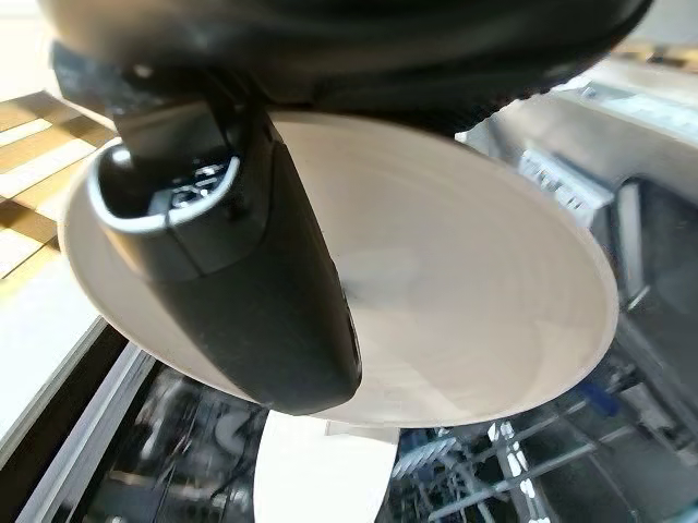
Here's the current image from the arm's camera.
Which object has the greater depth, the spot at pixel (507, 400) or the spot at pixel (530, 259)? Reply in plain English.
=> My answer is the spot at pixel (507, 400).
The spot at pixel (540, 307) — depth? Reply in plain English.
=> Around 0.130 meters.
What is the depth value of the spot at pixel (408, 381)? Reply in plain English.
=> Somewhere near 0.205 meters.
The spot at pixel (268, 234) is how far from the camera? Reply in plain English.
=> 0.054 meters.
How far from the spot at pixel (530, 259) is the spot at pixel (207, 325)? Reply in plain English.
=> About 0.102 meters apart.
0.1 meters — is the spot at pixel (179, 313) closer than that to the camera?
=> yes
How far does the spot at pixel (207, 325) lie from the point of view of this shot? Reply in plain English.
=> That's 0.062 meters.
